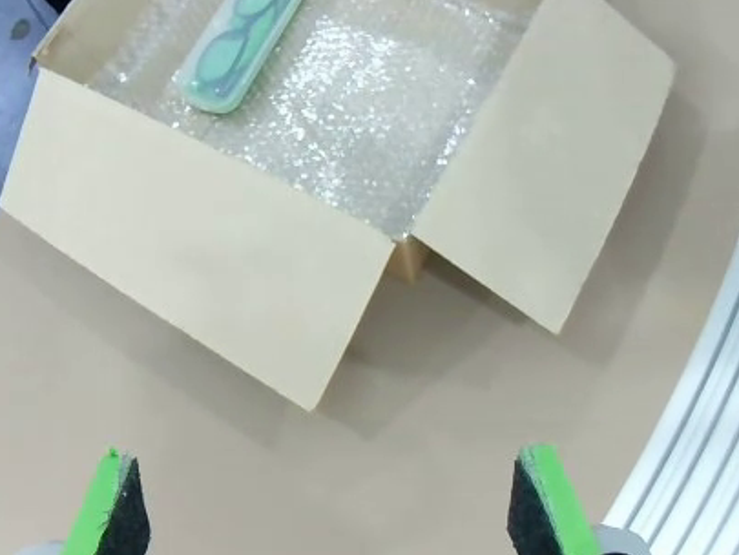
Say the depth of the mint case at pixel <239, 33>. In millimeters, please.
It's about 556 mm away.

What's the camera's distance to the surface at <736, 482>? In millimeters, please.
It's roughly 556 mm from the lens.

Say which is more distant from the camera: the surface at <475, 245> or the surface at <661, 340>.
Probably the surface at <661, 340>.

So how far away from us is the surface at <15, 488> in this picture? In millimeters, please.
I'd say 495 mm.

